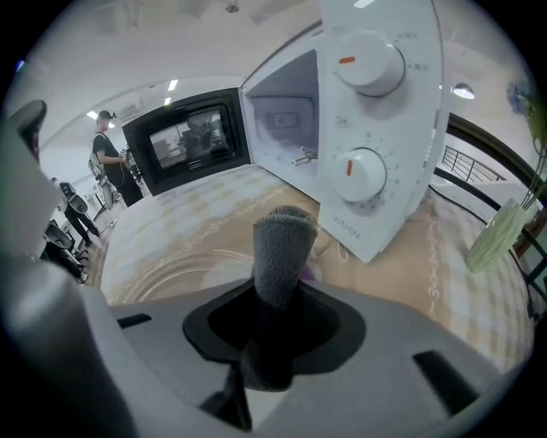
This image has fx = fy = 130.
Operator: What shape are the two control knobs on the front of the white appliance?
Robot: Round, like discs
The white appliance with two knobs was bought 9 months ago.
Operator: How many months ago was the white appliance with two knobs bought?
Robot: It was bought 9 months ago.
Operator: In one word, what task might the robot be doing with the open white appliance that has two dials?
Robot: Heating
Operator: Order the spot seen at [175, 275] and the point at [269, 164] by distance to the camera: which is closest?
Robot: In this photo, of the spot seen at [175, 275] and the point at [269, 164], the one closer to the camera is the spot seen at [175, 275].
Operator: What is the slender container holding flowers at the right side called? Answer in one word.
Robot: Vase
